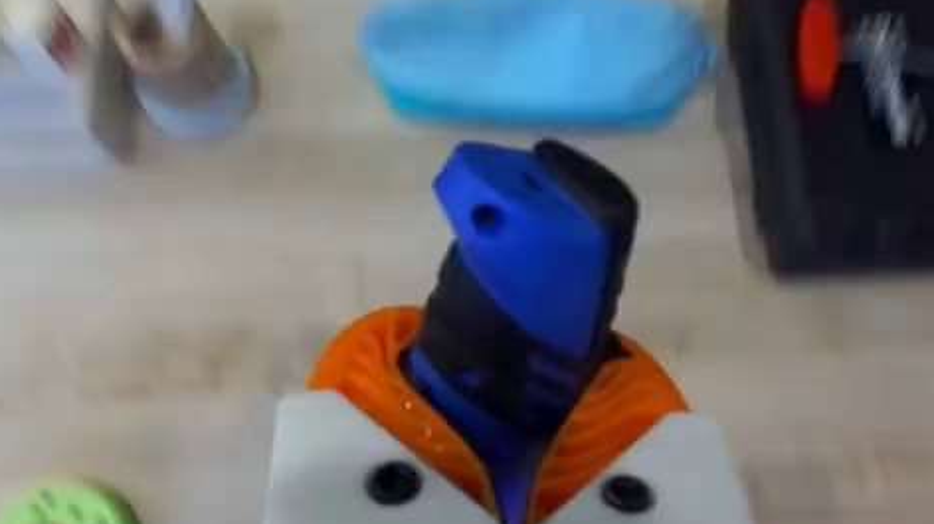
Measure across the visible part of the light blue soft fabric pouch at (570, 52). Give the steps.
Physical size ~ 23.9 cm
Edge pixels: (362, 43), (712, 59)
Size in pixels = sqrt((712 - 362)**2 + (59 - 43)**2) = 350 px
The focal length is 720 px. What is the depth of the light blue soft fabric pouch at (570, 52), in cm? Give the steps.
Distance = focal length * physical size / size in pixels = 720 * 23.9 / 350 = 49.2 cm
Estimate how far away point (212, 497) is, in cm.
45.8
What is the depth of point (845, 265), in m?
0.468
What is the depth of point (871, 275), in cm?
50.8
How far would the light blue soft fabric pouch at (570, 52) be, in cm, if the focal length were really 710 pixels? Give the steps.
Distance = focal length * physical size / size in pixels = 710 * 23.9 / 350 = 48.5 cm
